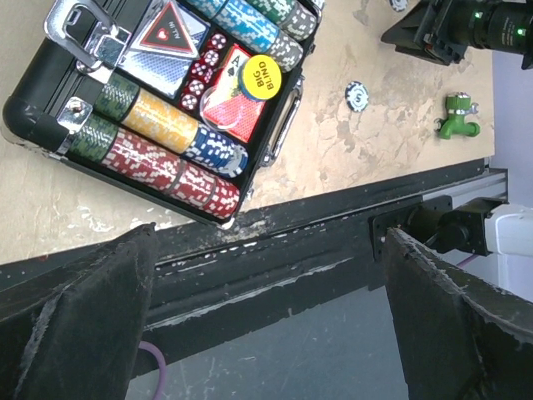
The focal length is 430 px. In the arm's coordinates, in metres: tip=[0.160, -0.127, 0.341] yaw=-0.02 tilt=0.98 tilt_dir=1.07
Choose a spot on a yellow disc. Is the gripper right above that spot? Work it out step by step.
Yellow disc: at (261, 72)
Where the gripper would land: (87, 181)
Gap right in the image ≈ 0.174 m
Gap up in the image ≈ 0.121 m
Image right, in the arm's axes = (cos(yaw), sin(yaw)) = (cos(-0.02), sin(-0.02)) = (1.000, -0.020)
Image up, in the arm's axes = (-sin(yaw), cos(yaw)) = (0.020, 1.000)
Move = gap right · image right + gap up · image up = 0.174 · (1.000, -0.020) + 0.121 · (0.020, 1.000) = (0.176, 0.118) m
Target = tip + move = (0.160, -0.127) + (0.176, 0.118) = (0.336, -0.009) m
Length of the move = √(0.176² + 0.118²) = 0.212 m
Lined up (within 0.02 m)? 0.212 ≥ 0.02, so no
